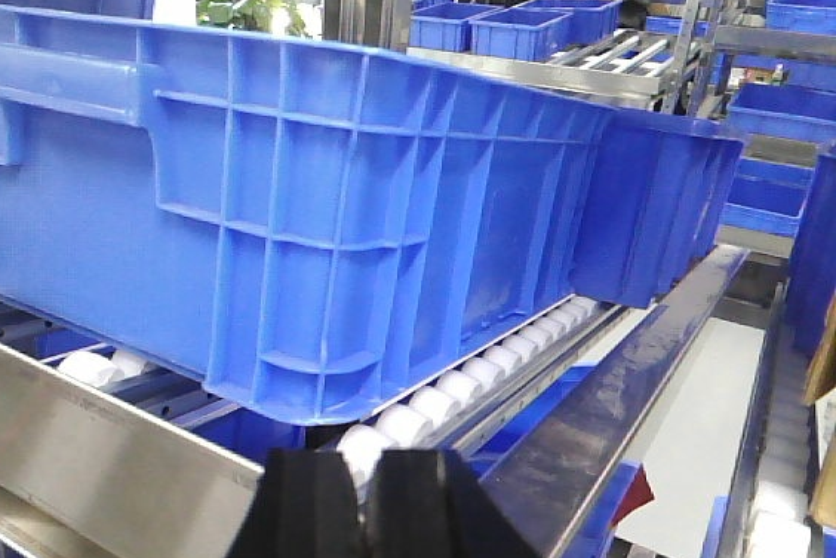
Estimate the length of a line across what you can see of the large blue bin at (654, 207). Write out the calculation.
True size ≈ 16.9 cm
Endpoints: (629, 304), (679, 116)
Size in pixels = √((679 - 629)² + (304 - 116)²) = 195 px
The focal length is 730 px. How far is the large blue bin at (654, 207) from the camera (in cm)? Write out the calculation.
Distance from the camera = focal length · true size / size in pixels = 730 · 16.9 / 195 = 63.3 cm
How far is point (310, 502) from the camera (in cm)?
9.5
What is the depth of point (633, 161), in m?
0.64
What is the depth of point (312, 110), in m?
0.30
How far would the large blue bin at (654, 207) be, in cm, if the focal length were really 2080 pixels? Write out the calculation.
Distance from the camera = focal length · true size / size in pixels = 2080 · 16.9 / 195 = 180.3 cm
